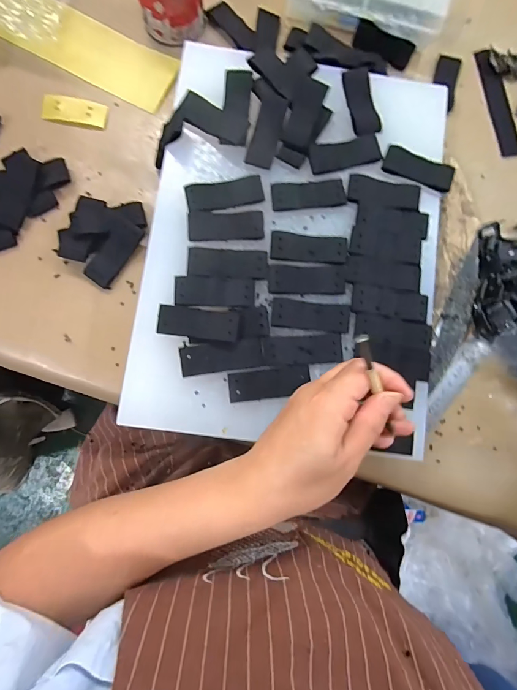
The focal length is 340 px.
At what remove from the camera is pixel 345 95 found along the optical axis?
12.79 inches

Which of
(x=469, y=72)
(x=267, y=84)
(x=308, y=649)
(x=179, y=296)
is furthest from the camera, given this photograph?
(x=469, y=72)

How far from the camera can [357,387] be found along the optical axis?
0.213 metres

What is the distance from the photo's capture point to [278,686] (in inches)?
6.39

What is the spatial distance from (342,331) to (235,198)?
0.151 meters

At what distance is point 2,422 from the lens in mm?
735

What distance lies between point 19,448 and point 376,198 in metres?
0.886

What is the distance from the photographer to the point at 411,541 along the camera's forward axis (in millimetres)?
951

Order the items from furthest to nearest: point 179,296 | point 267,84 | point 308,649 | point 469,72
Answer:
point 469,72, point 267,84, point 179,296, point 308,649

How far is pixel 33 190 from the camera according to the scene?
0.324 m

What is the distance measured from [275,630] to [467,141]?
0.474 m

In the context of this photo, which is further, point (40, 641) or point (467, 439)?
point (467, 439)

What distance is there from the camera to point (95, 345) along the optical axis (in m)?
0.316

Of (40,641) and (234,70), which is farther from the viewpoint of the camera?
(234,70)

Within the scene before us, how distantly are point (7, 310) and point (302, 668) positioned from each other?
0.353 m

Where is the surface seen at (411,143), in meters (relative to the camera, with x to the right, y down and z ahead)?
(0.144, -0.189, 0.324)

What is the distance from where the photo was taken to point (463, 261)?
338mm

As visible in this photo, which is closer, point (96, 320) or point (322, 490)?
point (322, 490)

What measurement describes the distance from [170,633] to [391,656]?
0.412 feet

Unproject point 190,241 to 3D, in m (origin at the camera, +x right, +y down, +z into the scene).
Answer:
(-0.058, -0.090, 0.297)

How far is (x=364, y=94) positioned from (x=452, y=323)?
23.3 centimetres

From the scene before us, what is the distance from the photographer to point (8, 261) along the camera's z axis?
0.326 m

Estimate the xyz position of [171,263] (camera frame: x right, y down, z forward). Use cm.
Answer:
(-7.4, -6.9, 29.2)
